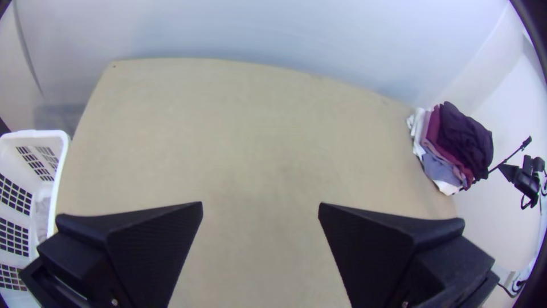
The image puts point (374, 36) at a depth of 440 mm.
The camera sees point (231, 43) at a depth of 444 mm.
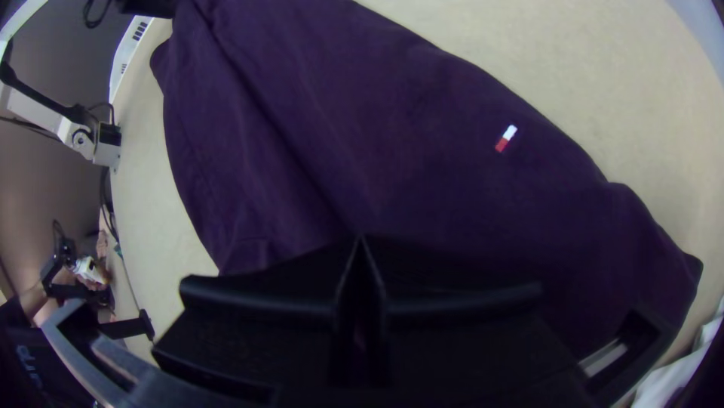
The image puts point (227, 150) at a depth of 150 mm.
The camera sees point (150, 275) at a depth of 237 mm.
